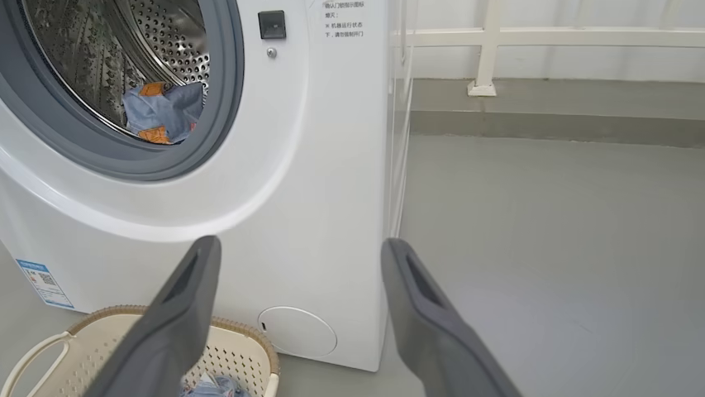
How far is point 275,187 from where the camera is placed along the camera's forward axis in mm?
382

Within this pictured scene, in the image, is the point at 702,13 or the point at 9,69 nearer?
the point at 9,69

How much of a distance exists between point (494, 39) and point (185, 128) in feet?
2.722

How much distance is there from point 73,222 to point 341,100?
1.277 ft

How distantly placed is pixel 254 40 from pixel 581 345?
0.569 m

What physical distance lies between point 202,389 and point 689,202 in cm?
91.2

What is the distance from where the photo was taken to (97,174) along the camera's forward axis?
44.0 cm

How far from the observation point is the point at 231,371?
492mm

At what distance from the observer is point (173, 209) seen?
0.446 metres

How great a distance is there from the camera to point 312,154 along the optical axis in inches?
13.87

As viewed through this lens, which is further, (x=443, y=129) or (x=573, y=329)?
(x=443, y=129)

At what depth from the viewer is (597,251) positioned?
741 mm

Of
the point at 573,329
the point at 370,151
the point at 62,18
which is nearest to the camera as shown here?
the point at 370,151

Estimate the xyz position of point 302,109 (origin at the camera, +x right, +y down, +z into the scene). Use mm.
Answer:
(-41, -73, 335)

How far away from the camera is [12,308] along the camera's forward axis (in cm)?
62.9

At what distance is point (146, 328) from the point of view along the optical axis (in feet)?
0.215

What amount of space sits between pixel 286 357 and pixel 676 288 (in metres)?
0.583

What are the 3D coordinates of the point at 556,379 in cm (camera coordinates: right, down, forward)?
(25.0, 22.4, 55.5)

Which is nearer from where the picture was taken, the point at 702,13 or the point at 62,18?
the point at 62,18

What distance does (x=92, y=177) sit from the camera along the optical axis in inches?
17.46

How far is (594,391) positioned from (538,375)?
0.062m

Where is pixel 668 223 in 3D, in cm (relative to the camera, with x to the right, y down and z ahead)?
(54.8, 4.3, 79.6)

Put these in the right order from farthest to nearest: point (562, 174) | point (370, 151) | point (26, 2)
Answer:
1. point (562, 174)
2. point (26, 2)
3. point (370, 151)
